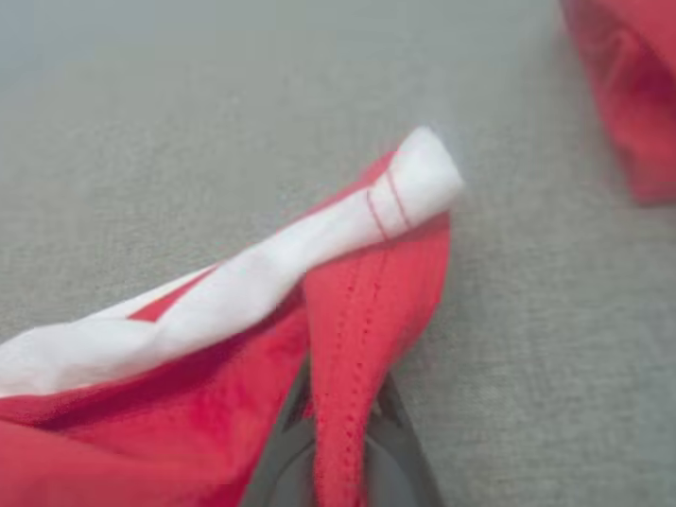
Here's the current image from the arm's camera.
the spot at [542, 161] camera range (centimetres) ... 14.2
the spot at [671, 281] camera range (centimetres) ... 10.9
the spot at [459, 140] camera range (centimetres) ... 15.7
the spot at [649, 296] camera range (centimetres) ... 10.9
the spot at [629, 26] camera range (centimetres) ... 12.3
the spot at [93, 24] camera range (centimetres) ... 69.0
